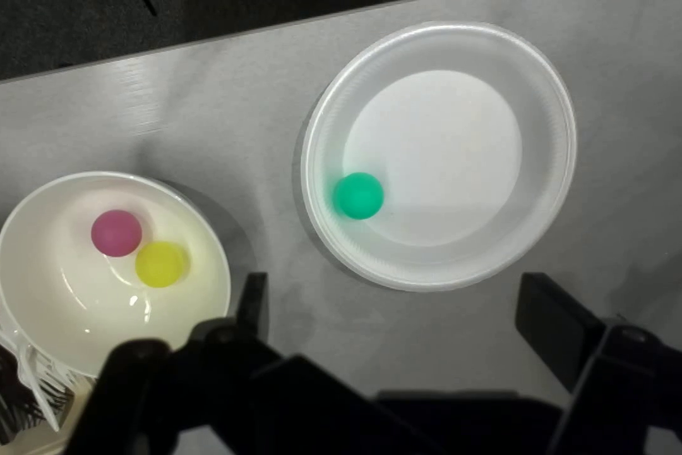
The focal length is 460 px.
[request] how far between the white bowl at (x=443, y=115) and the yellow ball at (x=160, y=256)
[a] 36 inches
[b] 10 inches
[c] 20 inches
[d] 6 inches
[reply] b
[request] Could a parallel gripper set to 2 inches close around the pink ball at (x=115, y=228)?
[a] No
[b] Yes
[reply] b
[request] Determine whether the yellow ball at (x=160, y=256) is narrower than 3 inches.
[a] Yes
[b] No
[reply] a
